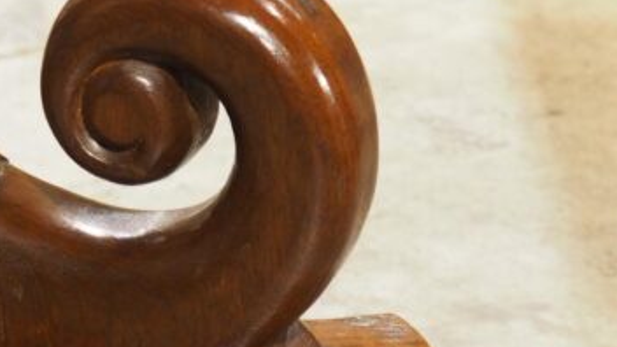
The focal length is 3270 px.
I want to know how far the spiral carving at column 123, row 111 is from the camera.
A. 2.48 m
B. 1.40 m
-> B
